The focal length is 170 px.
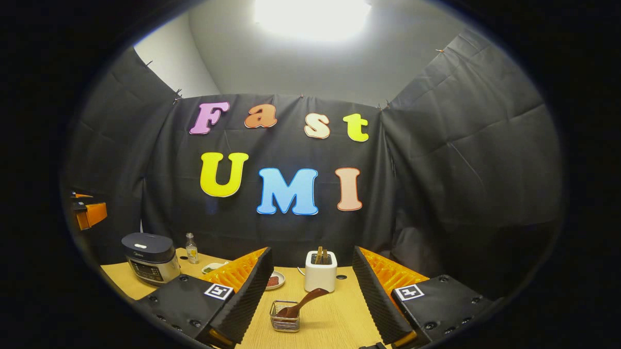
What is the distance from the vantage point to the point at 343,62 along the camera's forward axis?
1.876 meters

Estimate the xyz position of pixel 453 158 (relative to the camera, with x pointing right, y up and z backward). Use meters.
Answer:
(0.652, 0.092, -0.542)

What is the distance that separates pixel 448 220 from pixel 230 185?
120.7 centimetres

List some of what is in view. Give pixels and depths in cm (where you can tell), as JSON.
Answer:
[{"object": "bottle", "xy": [191, 249], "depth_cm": 59.5}, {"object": "small plate", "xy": [276, 280], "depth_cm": 58.5}, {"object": "cooker", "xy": [150, 257]}, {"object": "wire basket", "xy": [286, 316]}, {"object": "spoon", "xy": [308, 297], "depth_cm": 27.2}, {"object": "holder", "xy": [320, 270], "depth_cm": 50.1}]

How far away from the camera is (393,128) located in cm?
110.0

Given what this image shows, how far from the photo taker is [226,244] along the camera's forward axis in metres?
0.829

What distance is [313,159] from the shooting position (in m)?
1.053

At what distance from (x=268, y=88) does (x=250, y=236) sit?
2.895 m

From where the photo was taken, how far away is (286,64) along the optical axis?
6.843ft

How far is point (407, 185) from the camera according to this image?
0.914 metres

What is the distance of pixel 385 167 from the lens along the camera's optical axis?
3.519 ft

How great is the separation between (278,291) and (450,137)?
43.02 inches

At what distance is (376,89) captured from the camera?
221.6 cm

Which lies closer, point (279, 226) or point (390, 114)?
point (279, 226)

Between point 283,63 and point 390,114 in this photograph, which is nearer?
point 390,114

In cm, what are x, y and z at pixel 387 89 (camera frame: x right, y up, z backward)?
(123.7, 158.9, -214.5)

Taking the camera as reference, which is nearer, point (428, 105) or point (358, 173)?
point (428, 105)

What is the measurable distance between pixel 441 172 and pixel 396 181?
16.55 inches
